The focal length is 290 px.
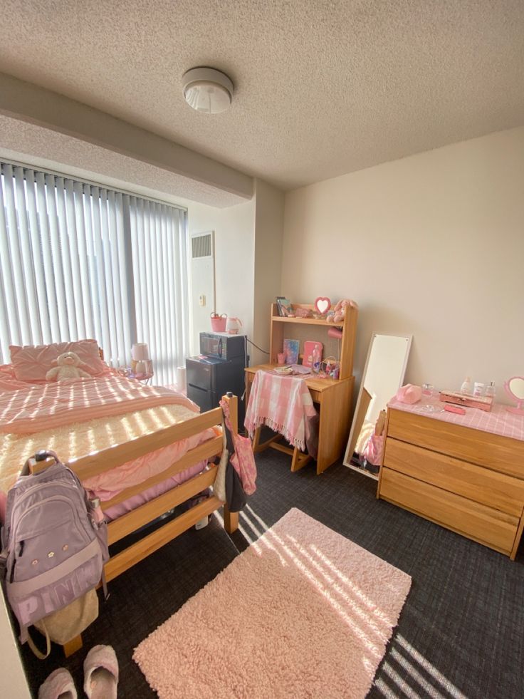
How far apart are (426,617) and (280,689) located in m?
0.74

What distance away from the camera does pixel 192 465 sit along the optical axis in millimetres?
1485

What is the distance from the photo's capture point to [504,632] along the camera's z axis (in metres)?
1.28

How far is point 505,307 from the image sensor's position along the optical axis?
1910 mm

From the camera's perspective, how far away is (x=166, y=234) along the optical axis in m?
3.45

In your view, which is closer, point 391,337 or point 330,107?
point 330,107

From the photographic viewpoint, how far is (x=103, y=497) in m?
1.16

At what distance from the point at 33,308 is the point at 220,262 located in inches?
70.5

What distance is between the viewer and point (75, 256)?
2.77m

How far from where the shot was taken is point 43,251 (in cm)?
259

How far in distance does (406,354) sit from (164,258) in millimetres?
2832

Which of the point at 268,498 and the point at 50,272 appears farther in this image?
the point at 50,272

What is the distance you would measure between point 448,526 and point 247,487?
51.5 inches

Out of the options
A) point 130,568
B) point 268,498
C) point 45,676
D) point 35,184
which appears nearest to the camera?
point 45,676

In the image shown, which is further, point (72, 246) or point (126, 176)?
point (72, 246)

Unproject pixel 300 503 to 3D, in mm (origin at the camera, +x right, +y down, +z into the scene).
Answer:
(276, 1092, 2051)

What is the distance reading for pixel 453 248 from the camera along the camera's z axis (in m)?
2.08

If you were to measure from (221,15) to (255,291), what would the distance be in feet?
6.20

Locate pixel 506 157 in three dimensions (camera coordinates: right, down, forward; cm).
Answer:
(155, -121, 183)

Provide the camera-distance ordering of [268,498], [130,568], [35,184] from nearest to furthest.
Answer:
[130,568], [268,498], [35,184]

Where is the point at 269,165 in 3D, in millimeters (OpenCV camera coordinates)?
(62, -1523, 2395)

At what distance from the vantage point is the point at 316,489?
221cm

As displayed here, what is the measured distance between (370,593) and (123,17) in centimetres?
275
